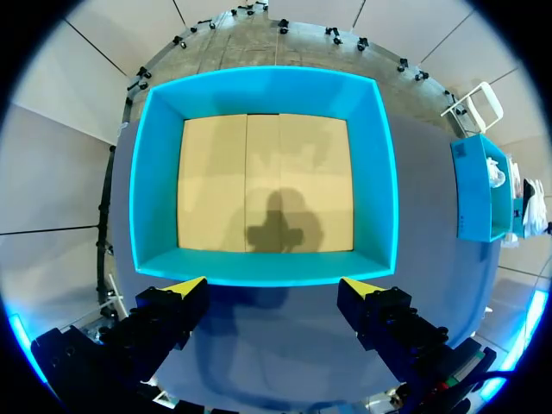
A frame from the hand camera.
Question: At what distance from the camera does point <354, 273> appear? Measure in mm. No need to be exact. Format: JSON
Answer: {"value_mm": 209}

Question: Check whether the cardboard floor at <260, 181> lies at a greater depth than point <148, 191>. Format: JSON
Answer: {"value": true}

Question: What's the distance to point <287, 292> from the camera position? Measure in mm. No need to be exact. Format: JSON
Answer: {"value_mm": 343}

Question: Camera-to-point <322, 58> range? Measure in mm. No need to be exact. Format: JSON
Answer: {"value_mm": 1135}

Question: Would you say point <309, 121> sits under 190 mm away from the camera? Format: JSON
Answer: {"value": false}

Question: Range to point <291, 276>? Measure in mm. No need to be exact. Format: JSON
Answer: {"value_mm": 219}

